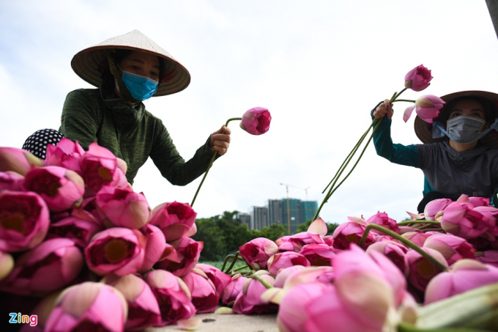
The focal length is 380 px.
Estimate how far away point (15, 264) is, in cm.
54.1
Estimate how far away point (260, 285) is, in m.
0.69
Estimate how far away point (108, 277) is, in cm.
56.0
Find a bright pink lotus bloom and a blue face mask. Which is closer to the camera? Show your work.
Bright pink lotus bloom: at (56, 187), depth ≈ 58.1 cm
Blue face mask: at (139, 86), depth ≈ 134.6 cm
Compare the depths: 58.1 < 134.6
Answer: bright pink lotus bloom
